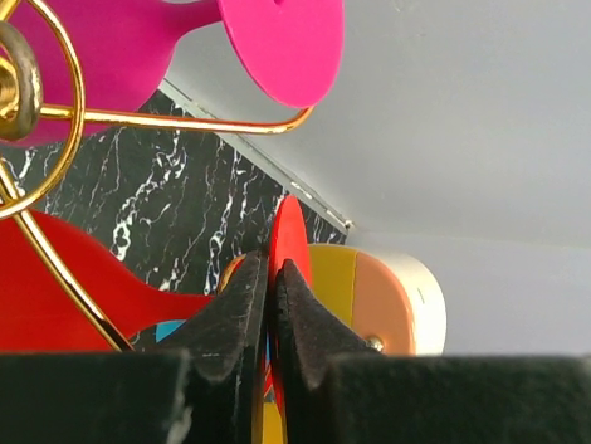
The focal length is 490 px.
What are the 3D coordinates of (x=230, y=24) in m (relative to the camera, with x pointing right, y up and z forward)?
(-0.017, 0.053, 0.129)

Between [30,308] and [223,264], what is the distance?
1.702 feet

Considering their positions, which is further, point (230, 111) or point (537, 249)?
point (537, 249)

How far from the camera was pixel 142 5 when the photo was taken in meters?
0.18

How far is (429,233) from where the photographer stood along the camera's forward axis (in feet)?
3.27

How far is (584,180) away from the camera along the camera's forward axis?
2.147 ft

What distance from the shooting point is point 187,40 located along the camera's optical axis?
51.6cm

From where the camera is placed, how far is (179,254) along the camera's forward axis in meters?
0.60

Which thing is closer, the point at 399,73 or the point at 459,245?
the point at 399,73

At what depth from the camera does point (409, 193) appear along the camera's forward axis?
0.83 m

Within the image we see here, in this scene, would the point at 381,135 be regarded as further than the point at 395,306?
Yes

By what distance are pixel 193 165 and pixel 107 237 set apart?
0.504 feet

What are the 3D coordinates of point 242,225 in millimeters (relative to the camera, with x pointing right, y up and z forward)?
(-77, -5, 711)

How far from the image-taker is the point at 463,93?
0.53 m

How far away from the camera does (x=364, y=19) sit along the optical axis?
1.466 feet

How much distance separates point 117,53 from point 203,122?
62 millimetres

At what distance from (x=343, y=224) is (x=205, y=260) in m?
0.43

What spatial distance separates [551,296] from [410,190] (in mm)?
307

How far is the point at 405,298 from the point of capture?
23.48 inches

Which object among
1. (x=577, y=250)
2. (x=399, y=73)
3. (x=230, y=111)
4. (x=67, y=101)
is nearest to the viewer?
(x=67, y=101)

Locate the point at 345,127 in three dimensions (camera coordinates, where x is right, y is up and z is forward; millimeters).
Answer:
(66, 126, 655)

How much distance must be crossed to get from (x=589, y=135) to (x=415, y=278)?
26.5 cm

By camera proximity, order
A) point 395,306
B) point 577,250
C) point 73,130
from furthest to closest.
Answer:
point 577,250 > point 395,306 > point 73,130
